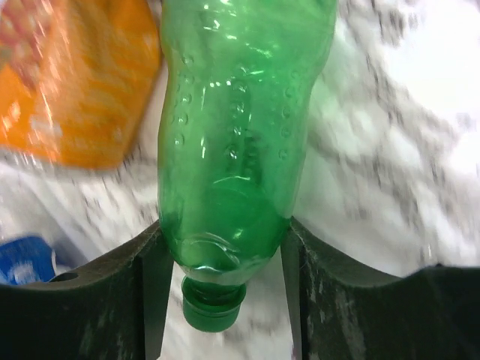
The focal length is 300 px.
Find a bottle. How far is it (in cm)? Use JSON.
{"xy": [245, 59], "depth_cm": 9.4}
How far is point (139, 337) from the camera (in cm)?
9.0
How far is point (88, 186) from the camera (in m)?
0.19
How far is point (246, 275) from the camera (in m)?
0.11
